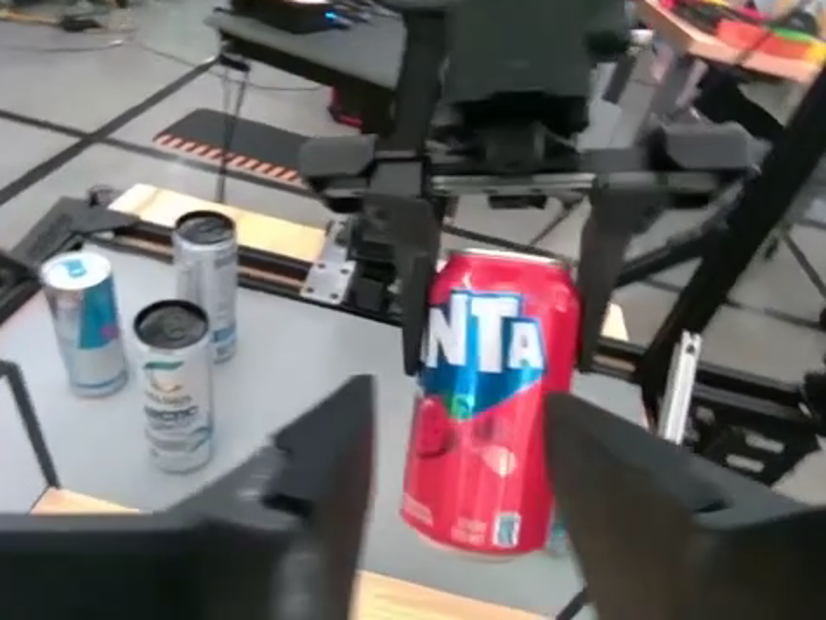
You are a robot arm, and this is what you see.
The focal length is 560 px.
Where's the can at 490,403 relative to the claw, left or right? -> right
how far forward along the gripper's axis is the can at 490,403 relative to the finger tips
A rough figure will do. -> 4 inches
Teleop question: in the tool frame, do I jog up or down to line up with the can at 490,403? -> down
